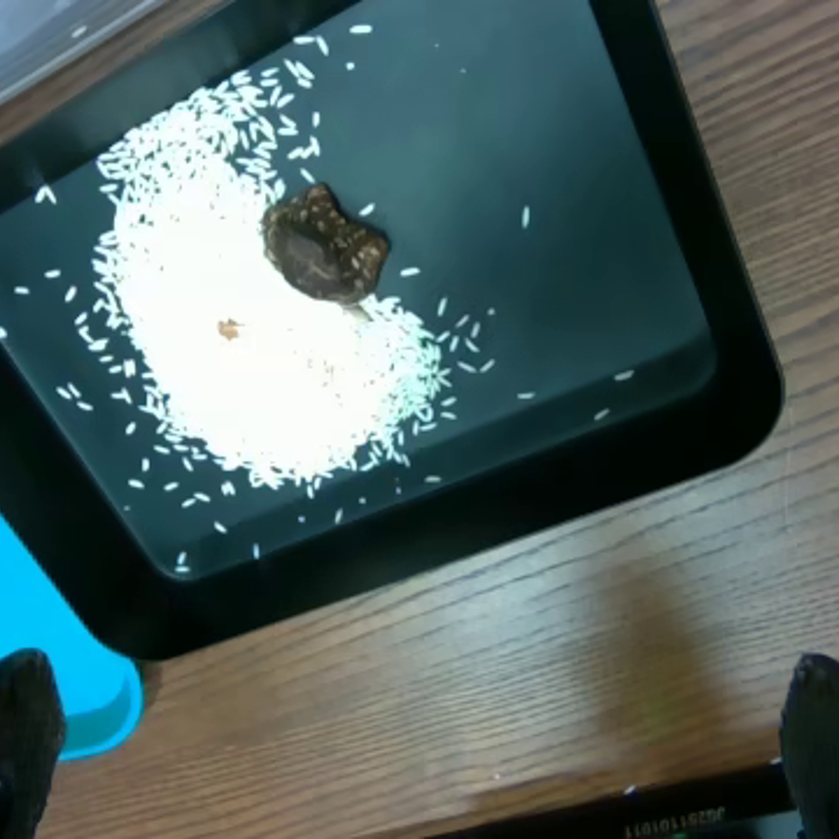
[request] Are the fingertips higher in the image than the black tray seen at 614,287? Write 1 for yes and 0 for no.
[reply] 0
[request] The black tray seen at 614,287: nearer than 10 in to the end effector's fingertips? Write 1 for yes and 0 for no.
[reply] 1
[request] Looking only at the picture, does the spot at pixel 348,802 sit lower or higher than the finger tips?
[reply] lower
